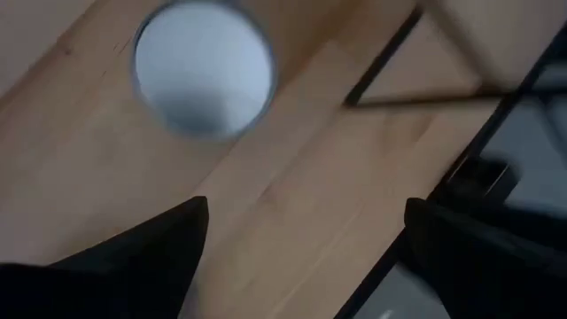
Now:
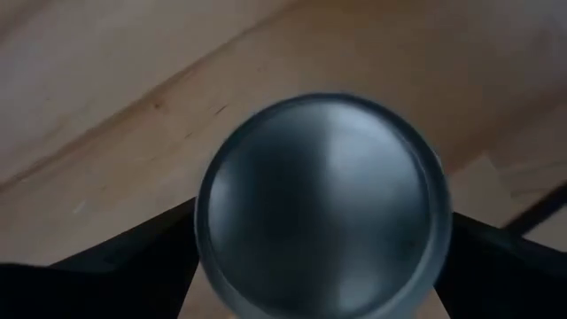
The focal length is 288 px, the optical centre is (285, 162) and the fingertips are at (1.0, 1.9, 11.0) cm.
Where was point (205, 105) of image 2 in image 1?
[110, 45]
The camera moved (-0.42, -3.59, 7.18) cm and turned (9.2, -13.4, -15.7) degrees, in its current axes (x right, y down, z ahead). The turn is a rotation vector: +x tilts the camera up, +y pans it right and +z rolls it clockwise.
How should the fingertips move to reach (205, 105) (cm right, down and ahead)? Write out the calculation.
Match in image 1: (110, 45)
Lens distortion: small, but the shift is too small to rely on once the turn is undone
Depth ≈ 16.8 cm
Right of the camera = (x - centre x) · depth / focal length = (205 - 285) · 16.8 / 288 = -4.7 cm
Down from the camera = (y - centre y) · depth / focal length = (105 - 162) · 16.8 / 288 = -3.3 cm
Offset = (right, down, depth) - fingertips = (-4.7, -3.3, 16.8) - (1.0, 1.9, 11.0) = (-5.7, -5.2, 5.8) cm
Between the fingers? no
